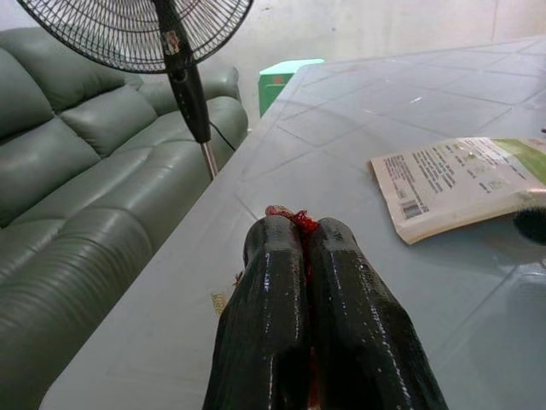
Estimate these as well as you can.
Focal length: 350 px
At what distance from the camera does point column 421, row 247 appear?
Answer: 22.2 centimeters.
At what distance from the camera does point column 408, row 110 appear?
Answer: 44.1 centimeters.
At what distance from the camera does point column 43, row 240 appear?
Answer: 93.8 centimeters.
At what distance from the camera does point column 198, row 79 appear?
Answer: 73.7 centimeters.
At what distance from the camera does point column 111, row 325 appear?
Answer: 20.9 centimeters.
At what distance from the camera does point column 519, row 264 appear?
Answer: 19.6 centimeters.
